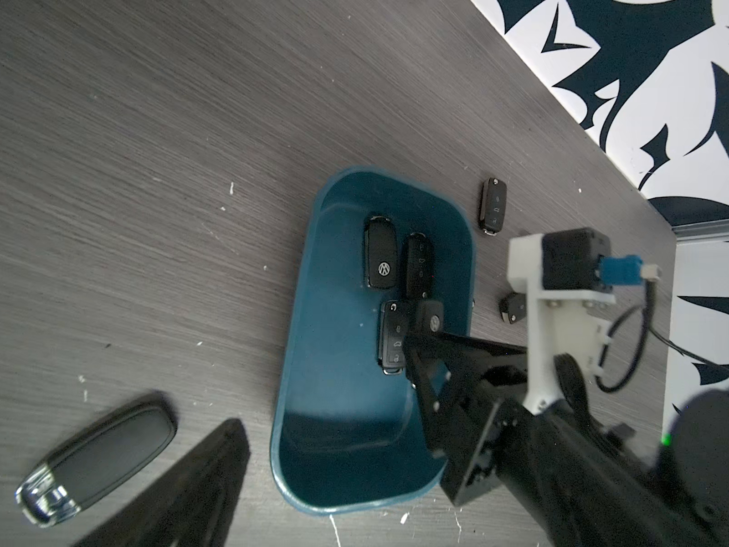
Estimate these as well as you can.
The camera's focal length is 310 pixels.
(1) How far away does point 477,394 sit from the point where this was shot? Tell me briefly.
Solution: About 16.0 centimetres from the camera.
(2) Is point 268,436 out past 60 centimetres from the camera? (Y/N)
Solution: N
(3) Let me check the distance from point 638,499 to point 268,436. Tell me briefly.
Solution: Looks like 26.3 centimetres.
(4) How far into the scene is point 121,94, counting from the camera? Tell me briefly.
Solution: It's about 23.6 centimetres away.
(5) Does the camera see point 199,419 from a shorter distance than point 638,499? (Y/N)
Solution: N
